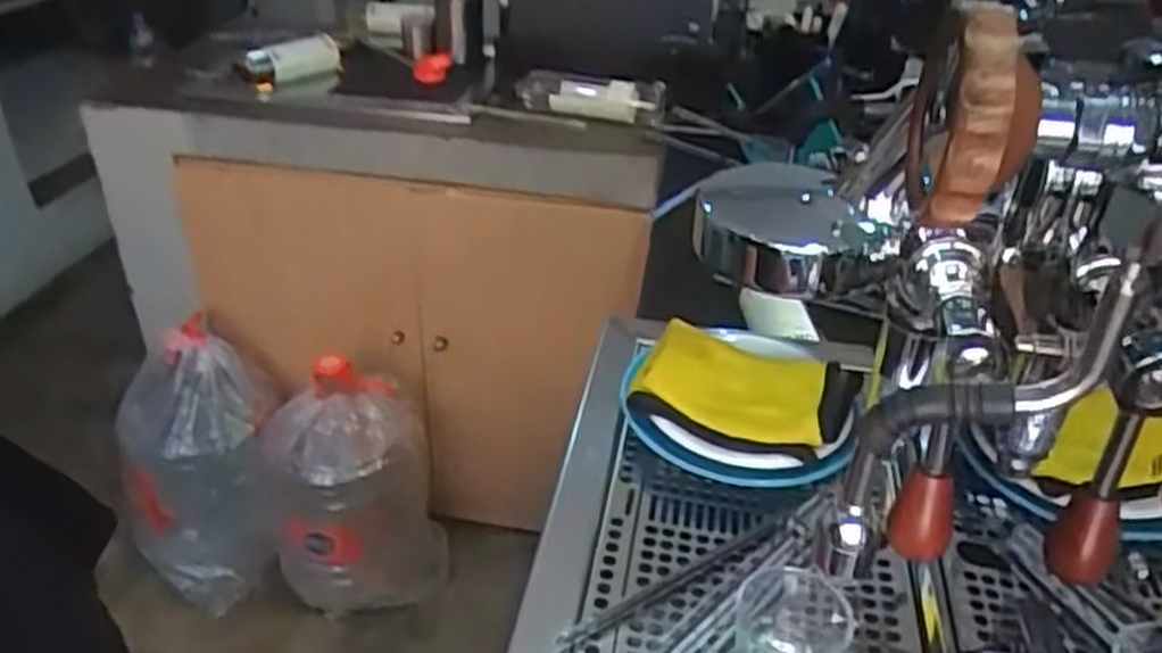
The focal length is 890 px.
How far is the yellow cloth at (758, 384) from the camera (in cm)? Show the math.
Endpoints: (640, 365), (846, 423)
True size ≈ 13.8 cm
Apparent size = sqrt((846 - 640)^2 + (423 - 365)^2) = 214 px
Distance from the camera = focal length * true size / apparent size = 890 * 13.8 / 214 = 57.4 cm
